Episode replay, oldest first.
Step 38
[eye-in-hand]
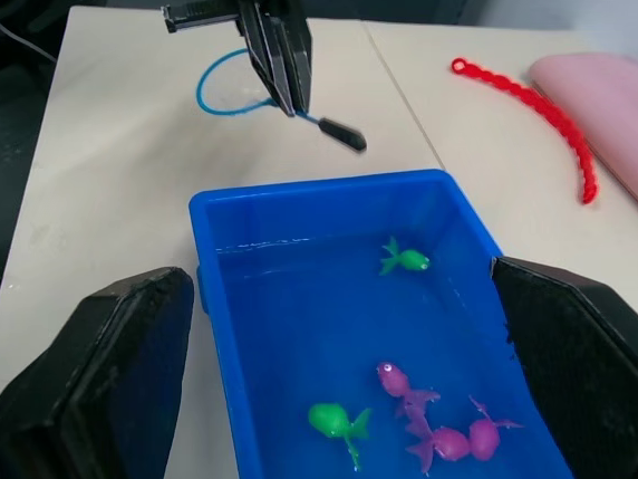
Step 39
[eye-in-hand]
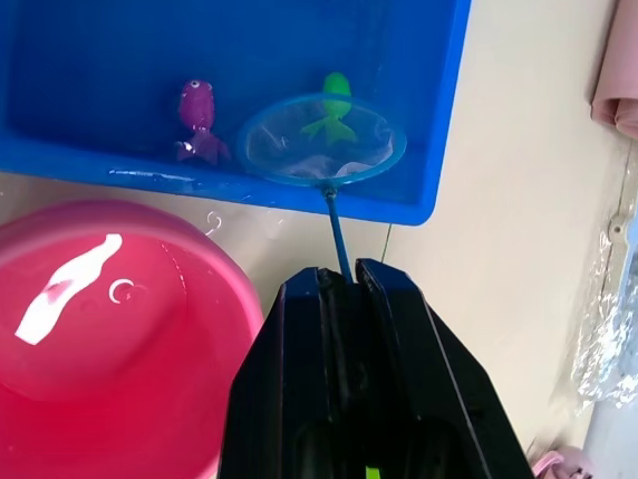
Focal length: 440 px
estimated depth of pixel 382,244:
0.264 m
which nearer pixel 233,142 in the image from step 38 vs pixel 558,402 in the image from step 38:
Pixel 558,402 in the image from step 38
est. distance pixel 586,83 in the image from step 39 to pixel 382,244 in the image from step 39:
0.264 m
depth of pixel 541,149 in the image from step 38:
0.505 m
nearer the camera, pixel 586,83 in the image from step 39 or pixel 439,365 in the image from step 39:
Pixel 439,365 in the image from step 39
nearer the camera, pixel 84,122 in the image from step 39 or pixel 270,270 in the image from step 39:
Pixel 84,122 in the image from step 39
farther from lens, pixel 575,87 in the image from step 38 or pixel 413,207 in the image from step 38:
Pixel 575,87 in the image from step 38
